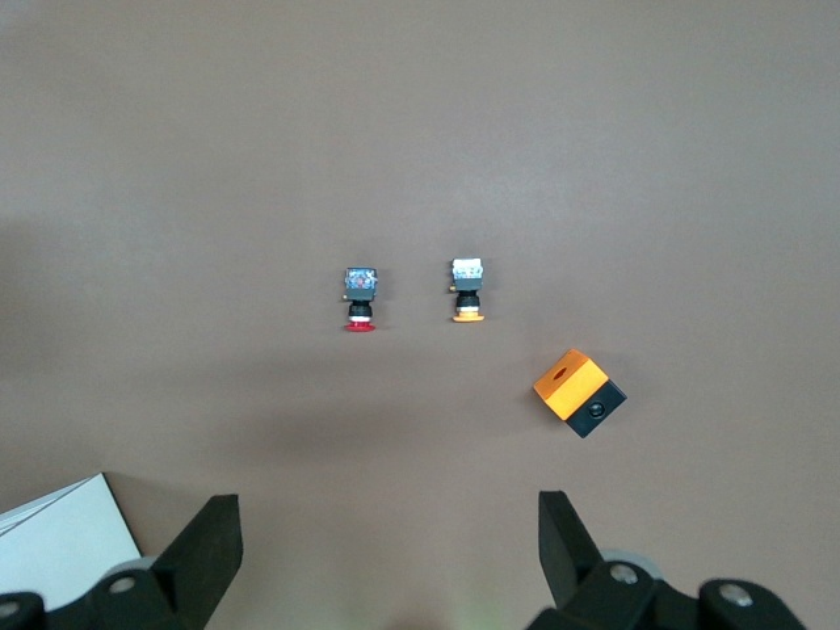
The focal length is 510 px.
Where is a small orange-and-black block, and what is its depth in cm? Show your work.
Position in the image: (575, 387)
Endpoints: (554, 366), (604, 419)
Apparent size = sqrt((604 - 554)**2 + (419 - 366)**2) = 73 px
True size ~ 8.6 cm
Depth = focal length * true size / apparent size = 510 * 8.6 / 73 = 60.1 cm
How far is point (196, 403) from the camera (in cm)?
66.9
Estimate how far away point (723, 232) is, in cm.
63.2
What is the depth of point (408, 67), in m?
0.615
